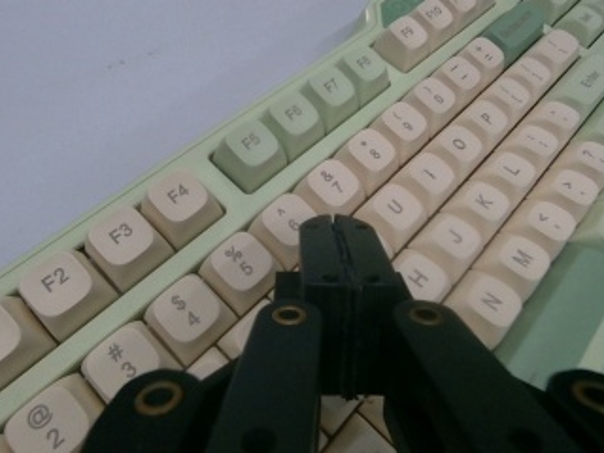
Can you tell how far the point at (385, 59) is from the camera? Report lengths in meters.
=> 0.168 m.
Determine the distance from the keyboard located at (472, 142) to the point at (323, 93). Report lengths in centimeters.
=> 5.5 cm.
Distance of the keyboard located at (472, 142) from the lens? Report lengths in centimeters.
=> 14.6 cm.
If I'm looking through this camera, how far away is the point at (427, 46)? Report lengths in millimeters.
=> 168 mm.
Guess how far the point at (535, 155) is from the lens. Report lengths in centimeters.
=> 14.7 cm.
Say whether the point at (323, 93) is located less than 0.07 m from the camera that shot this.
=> No.
